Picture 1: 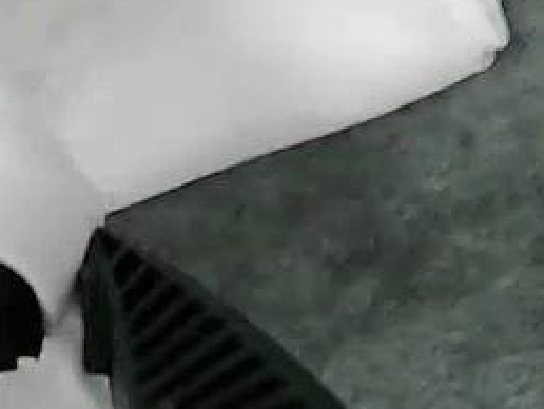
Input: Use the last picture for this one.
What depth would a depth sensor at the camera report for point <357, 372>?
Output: 26.7 centimetres.
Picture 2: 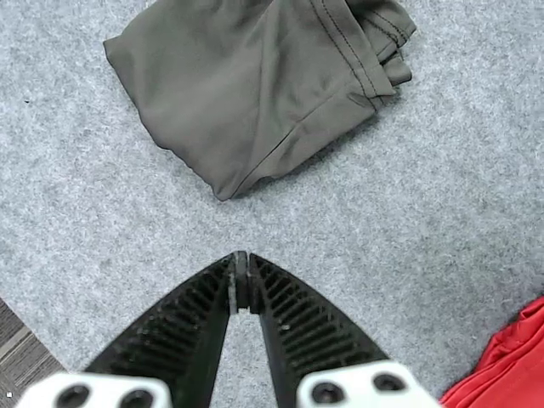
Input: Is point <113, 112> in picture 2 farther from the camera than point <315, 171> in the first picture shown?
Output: Yes.
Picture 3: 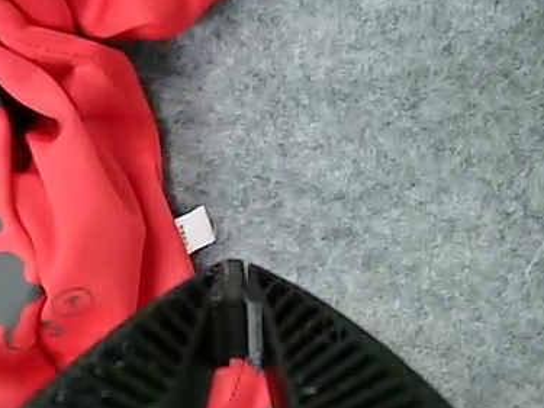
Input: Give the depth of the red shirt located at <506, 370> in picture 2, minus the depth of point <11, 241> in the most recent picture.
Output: 8.2 centimetres.
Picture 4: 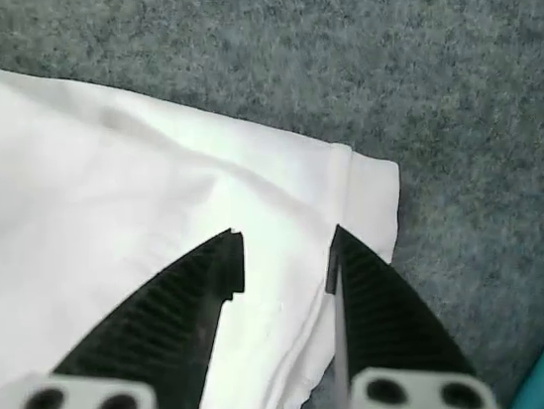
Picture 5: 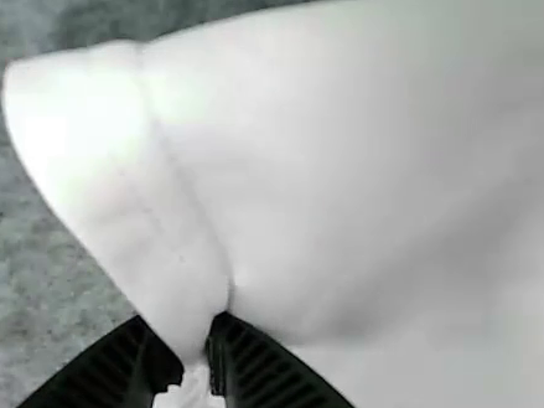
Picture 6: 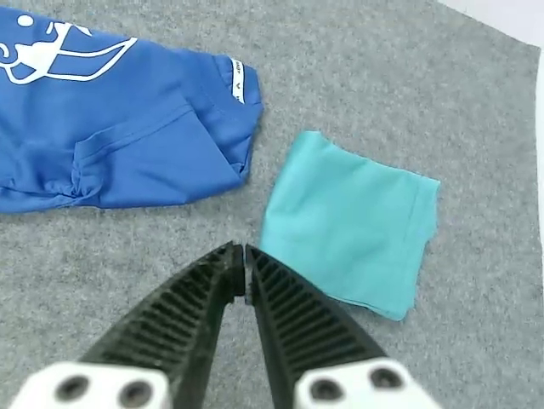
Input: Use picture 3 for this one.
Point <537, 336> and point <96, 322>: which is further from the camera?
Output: Point <537, 336>.
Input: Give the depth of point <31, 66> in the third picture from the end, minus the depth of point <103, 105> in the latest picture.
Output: -12.1 centimetres.
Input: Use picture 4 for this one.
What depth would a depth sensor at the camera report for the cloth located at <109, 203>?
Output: 19.4 centimetres.
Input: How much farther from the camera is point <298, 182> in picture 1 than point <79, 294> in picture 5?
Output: 14.4 centimetres.
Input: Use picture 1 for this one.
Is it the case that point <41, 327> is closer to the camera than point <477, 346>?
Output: Yes.
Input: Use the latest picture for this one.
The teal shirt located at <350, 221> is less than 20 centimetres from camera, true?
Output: No.
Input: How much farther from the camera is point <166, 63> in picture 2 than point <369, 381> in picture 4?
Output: 18.7 centimetres.
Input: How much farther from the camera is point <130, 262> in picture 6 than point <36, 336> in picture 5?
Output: 20.0 centimetres.
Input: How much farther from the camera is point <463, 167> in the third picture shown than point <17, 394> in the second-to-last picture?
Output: 10.5 centimetres.
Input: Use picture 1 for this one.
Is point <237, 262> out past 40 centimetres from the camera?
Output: No.
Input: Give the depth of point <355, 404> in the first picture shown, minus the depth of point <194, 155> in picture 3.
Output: 4.5 centimetres.
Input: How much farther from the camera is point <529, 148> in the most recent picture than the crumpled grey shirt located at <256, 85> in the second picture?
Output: 26.0 centimetres.
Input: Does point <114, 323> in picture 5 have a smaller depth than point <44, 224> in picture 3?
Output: Yes.
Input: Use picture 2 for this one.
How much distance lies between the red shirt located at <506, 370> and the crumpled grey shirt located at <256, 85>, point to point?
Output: 25.7 centimetres.
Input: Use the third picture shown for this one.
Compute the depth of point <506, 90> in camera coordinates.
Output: 22.1 centimetres.
